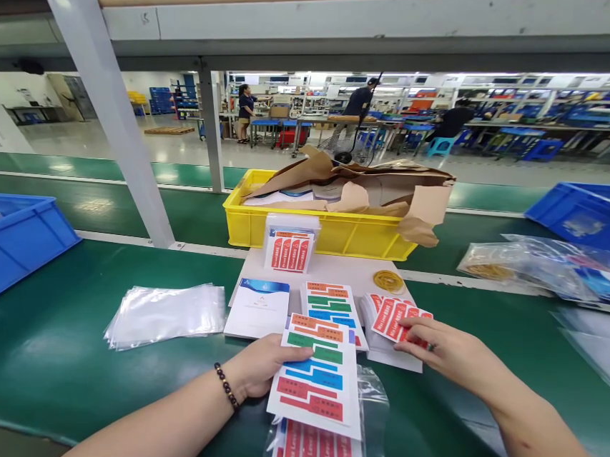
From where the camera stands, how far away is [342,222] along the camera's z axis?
0.537 m

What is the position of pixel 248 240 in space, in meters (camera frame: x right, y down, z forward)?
(-0.149, 0.042, 0.578)

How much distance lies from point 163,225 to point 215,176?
0.430m

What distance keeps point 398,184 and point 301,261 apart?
0.367 meters

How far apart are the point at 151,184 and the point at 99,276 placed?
0.991ft

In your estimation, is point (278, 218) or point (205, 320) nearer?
point (205, 320)

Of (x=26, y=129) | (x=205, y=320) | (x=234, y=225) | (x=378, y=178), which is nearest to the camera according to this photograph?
(x=205, y=320)

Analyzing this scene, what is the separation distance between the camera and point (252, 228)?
1.802 ft

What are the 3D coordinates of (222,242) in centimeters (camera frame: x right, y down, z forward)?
(-22.6, 5.1, 58.7)

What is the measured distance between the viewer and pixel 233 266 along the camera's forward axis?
51.4 cm

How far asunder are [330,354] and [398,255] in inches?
15.08

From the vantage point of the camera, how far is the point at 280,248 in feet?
1.648

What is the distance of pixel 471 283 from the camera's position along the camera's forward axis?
60.8cm

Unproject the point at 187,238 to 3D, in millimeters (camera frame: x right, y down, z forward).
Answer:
(-327, 40, 575)

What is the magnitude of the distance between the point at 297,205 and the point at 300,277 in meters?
0.215

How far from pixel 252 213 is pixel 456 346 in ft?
1.387

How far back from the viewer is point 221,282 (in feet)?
1.540

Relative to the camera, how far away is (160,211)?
1.495 ft

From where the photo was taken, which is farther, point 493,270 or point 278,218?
point 493,270

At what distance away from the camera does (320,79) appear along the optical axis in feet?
12.394

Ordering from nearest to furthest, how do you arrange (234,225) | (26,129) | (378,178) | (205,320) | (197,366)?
(197,366) → (205,320) → (234,225) → (378,178) → (26,129)

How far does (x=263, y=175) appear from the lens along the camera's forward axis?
773 millimetres

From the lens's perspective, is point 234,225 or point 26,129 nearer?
point 234,225
